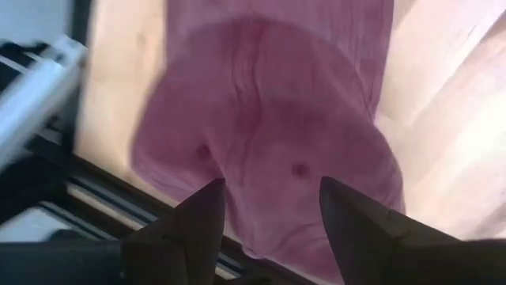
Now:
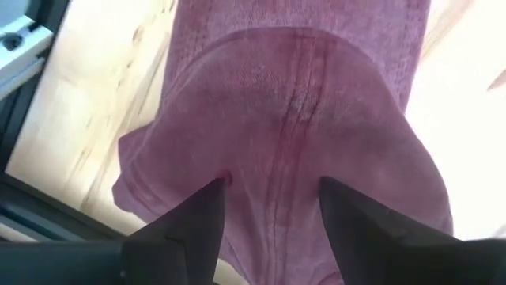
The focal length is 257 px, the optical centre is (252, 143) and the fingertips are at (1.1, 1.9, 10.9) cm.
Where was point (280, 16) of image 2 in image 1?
[225, 12]
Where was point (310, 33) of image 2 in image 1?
[247, 24]
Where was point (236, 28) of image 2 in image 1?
[198, 26]
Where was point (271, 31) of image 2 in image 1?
[219, 25]
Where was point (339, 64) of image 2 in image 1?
[270, 46]
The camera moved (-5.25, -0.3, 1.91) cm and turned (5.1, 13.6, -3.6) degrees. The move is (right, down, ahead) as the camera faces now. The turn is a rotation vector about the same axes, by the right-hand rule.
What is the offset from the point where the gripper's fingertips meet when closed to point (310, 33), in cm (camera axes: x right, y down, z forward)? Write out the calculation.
In image 1: (247, 24)
Lens distortion: small
With the camera's turn undone = (247, 24) rotated by (-5.1, -13.6, 3.6) degrees = (193, 46)
Disparity in x = 193 − 310 = -117 px
Pixels from centre = 193 − 252 = -59 px
Depth = (focal length × move right − pixels from centre × move ahead) / disparity = (257 × (-5.25) − (-59) × 1.91) / (-117) = (-1349.25 − (-112.69)) / (-117) = -1236.56 / (-117) = 10.6 cm
Right of the camera = (x − centre x) × depth / focal length = (310 − 252) × 10.6 / 257 = 2.4 cm
Down from the camera = (y − centre y) × depth / focal length = (33 − 143) × 10.6 / 257 = -4.5 cm
From the fingertips = (right, down, depth) − fingertips = (2.4, -4.5, 10.6) − (1.1, 1.9, 10.9) = (1.3, -6.4, -0.3) cm
Between the fingers? no
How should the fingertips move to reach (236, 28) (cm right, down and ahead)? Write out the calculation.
In image 1: (198, 26)
Lens distortion: small
With the camera's turn undone = (198, 26) rotated by (-5.1, -13.6, 3.6) degrees = (140, 40)
Disparity in x = 140 − 236 = -96 px
Pixels from centre = 140 − 252 = -112 px
Depth = (focal length × move right − pixels from centre × move ahead) / disparity = (257 × (-5.25) − (-112) × 1.91) / (-96) = (-1349.25 − (-213.92)) / (-96) = -1135.33 / (-96) = 11.8 cm
Right of the camera = (x − centre x) × depth / focal length = (236 − 252) × 11.8 / 257 = -0.7 cm
Down from the camera = (y − centre y) × depth / focal length = (28 − 143) × 11.8 / 257 = -5.3 cm
From the fingertips = (right, down, depth) − fingertips = (-0.7, -5.3, 11.8) − (1.1, 1.9, 10.9) = (-1.8, -7.2, 0.9) cm
Between the fingers? no
